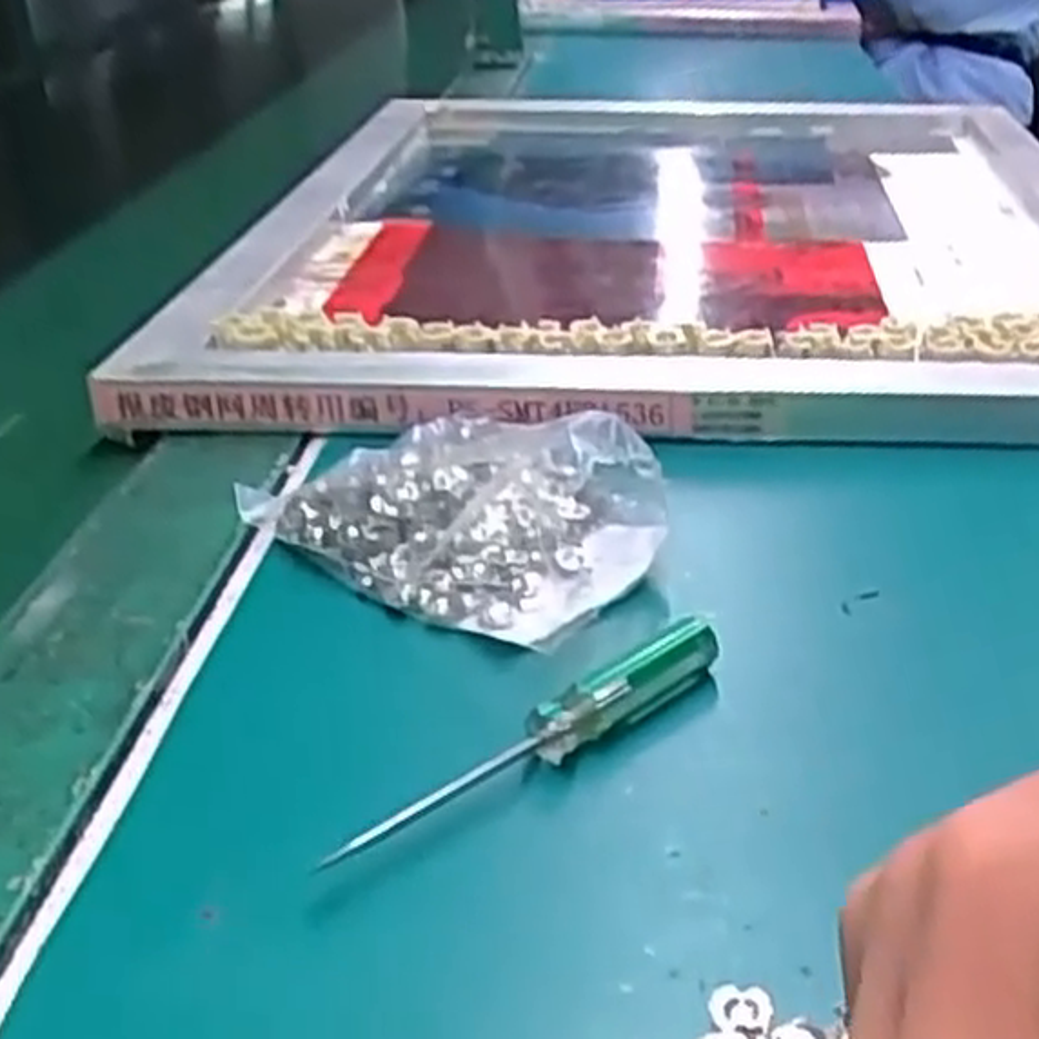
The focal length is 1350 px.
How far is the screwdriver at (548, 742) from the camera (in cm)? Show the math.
Edges: (322, 869), (711, 624)
True size across the view ≈ 10.6 cm
Size in the image = √((711 - 322)² + (869 - 624)²) = 460 px
Depth = focal length × true size / size in the image = 1350 × 10.6 / 460 = 31.1 cm
